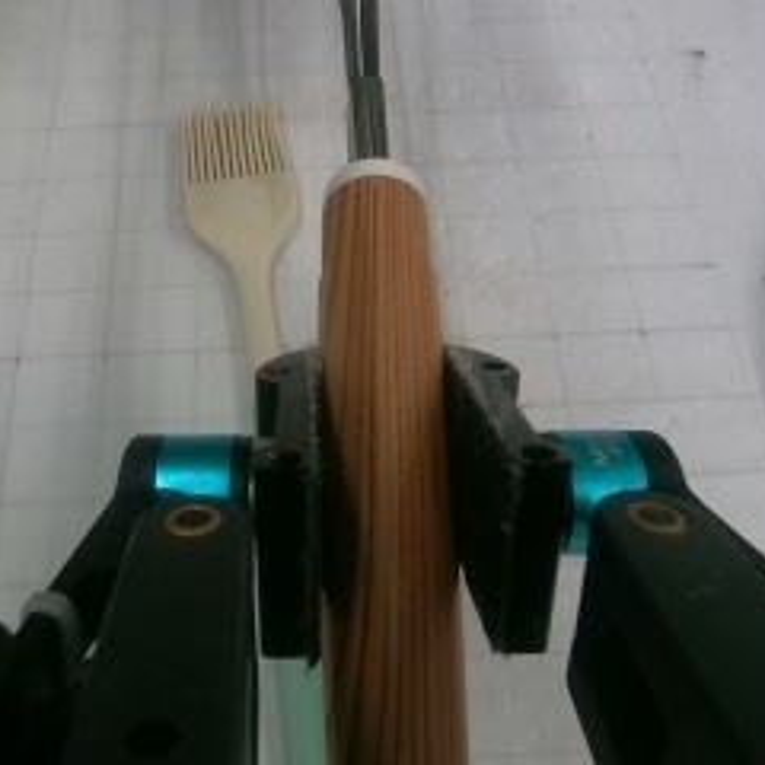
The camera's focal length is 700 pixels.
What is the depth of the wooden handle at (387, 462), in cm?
7.7
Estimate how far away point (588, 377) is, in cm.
17.8
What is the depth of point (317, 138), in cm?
21.2
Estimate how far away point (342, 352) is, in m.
0.084
